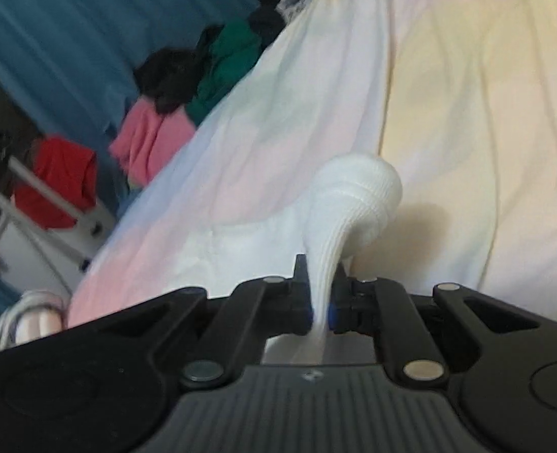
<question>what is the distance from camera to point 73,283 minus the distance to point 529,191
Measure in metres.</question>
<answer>1.65</answer>
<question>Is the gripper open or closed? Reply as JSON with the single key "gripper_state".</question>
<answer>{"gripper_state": "closed"}</answer>
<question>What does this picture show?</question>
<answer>A black gripper pinches a fold of pale fabric, with more coloured cloth blurred in the background.</answer>
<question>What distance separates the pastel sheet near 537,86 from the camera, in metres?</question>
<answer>0.20</answer>
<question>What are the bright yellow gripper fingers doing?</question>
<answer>The fingers are black; they're pinching fabric.</answer>
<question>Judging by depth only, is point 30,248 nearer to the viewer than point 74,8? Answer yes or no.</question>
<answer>No.</answer>
